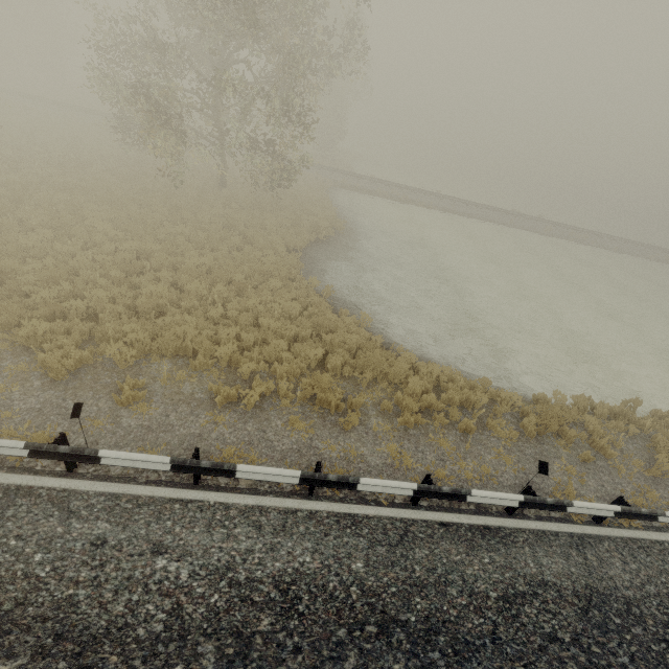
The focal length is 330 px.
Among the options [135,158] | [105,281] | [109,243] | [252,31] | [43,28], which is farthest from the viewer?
[43,28]

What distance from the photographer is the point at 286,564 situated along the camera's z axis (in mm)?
4984

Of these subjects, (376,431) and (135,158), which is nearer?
(376,431)

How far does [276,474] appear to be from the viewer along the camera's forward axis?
5324mm

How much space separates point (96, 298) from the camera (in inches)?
356

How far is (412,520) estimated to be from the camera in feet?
19.8

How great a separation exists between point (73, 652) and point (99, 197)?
17.1 meters

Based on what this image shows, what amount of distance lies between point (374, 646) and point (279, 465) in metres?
3.07

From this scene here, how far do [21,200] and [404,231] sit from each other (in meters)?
20.6

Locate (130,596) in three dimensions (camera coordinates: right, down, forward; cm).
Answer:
(-263, 337, 430)

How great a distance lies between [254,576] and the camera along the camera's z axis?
15.7 ft

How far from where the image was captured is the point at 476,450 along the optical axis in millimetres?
7957

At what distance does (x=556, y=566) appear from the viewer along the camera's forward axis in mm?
5867

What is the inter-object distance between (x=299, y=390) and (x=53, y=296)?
24.0ft

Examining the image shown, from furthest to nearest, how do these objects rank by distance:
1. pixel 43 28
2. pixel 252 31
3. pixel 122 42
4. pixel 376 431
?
pixel 43 28 → pixel 122 42 → pixel 252 31 → pixel 376 431

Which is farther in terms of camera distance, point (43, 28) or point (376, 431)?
point (43, 28)

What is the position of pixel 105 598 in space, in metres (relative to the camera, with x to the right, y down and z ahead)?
(-2.90, 3.34, 4.23)

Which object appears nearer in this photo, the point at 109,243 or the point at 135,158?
the point at 109,243

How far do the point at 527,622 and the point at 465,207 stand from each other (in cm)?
3494

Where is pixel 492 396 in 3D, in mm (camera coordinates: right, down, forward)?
(4686, 1840, 9898)

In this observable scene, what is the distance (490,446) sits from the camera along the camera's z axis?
8141 mm
